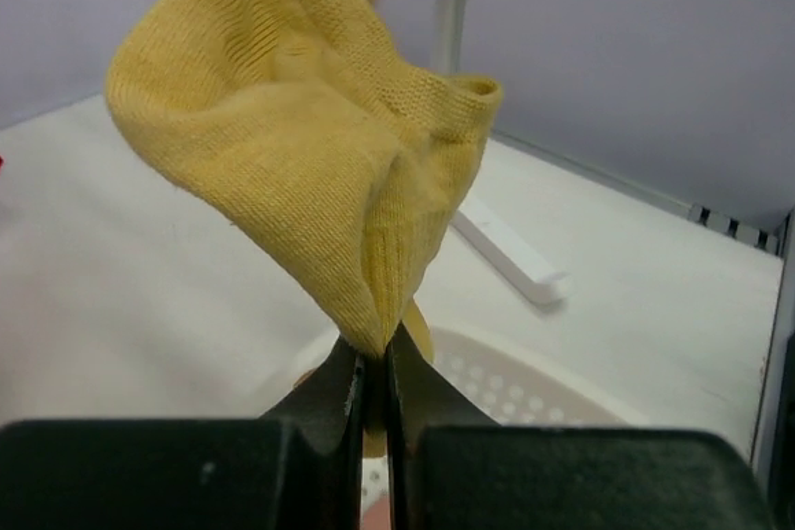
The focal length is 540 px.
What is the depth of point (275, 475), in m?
0.036
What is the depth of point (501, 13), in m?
0.638
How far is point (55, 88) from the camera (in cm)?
59.0
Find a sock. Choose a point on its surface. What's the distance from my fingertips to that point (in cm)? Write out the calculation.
Where the fingertips would meet: pixel (374, 334), depth ≈ 14.9 cm
Sock: pixel (304, 128), depth ≈ 8.9 cm
Forward = object depth - fingertip depth = 8.9 - 14.9 = -6.0 cm
Right of the fingertips ≈ -1.0 cm
Down from the fingertips ≈ -4.1 cm
Distance = √(forward² + right² + down²) = √((-6.0)² + (-1.0)² + (-4.1)²) = 7.3 cm
